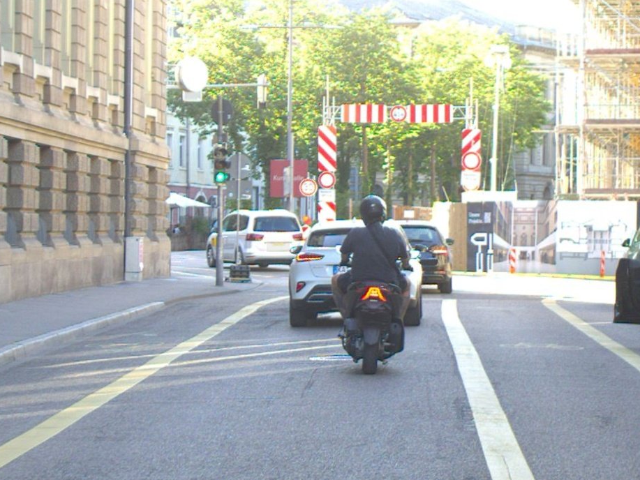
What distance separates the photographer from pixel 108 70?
50.1 m

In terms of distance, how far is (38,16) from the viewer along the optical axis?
40492 millimetres

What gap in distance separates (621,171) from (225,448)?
63.4 metres

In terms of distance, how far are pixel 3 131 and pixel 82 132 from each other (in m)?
7.63

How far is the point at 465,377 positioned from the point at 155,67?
3308cm

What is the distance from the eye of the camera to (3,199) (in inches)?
1448

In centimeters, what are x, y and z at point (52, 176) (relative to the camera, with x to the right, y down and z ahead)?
(-463, -109, 4137)

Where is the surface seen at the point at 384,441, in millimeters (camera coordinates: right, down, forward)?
(435, 1341, 16002)

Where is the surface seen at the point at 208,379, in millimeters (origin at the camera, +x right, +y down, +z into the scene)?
(-1042, 1293, 22276)

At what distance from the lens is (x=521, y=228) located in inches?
2571

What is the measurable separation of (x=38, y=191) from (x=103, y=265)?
23.1 feet

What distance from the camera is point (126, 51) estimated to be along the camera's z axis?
5330 cm

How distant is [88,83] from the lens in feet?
150

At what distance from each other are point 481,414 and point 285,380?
12.5ft

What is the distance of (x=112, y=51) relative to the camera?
50.2 m

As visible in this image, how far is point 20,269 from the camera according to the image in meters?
37.9

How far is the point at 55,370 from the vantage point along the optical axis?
2370 centimetres
